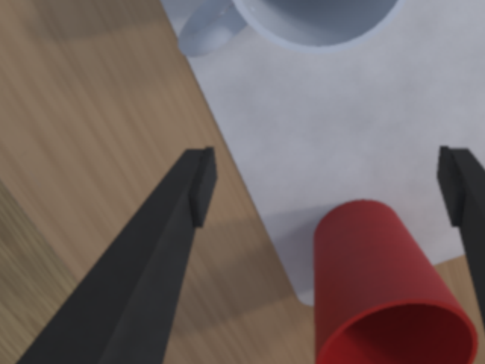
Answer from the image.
The fingertips will meet the cup seen at 390,339 after a gripper-frame move of 4 centimeters right, 21 centimeters down and 12 centimeters forward.
